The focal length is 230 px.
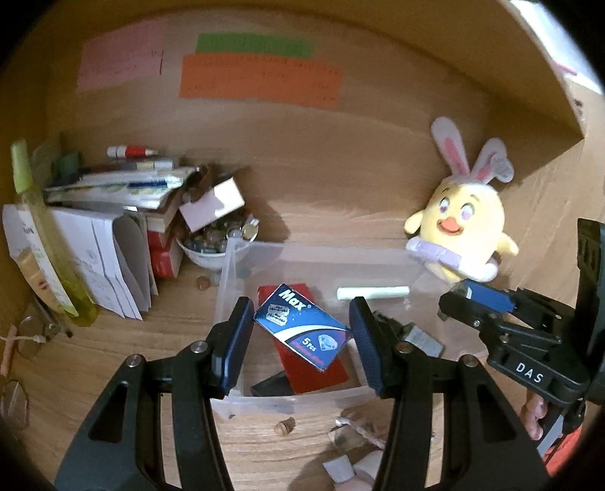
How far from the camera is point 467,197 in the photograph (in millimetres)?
285

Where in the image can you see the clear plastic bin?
(227, 272)

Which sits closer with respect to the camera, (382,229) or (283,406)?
(283,406)

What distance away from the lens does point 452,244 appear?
0.980 ft

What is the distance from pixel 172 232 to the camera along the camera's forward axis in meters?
0.249

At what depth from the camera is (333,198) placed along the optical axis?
363 millimetres

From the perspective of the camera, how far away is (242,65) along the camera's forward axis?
217mm

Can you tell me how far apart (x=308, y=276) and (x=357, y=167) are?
0.185m

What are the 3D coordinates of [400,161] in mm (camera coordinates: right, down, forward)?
(162, -137, 342)

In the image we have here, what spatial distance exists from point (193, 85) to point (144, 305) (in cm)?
27.3

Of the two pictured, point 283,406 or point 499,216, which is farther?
point 499,216

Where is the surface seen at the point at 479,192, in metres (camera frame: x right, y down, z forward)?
(0.277, -0.081, 0.279)

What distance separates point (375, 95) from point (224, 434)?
1.417 feet

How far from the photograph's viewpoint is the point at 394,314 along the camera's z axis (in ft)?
0.931

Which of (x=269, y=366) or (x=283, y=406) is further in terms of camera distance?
(x=269, y=366)

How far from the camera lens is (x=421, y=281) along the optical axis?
300mm

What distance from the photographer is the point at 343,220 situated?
393 mm

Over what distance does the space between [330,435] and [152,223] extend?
0.272 m
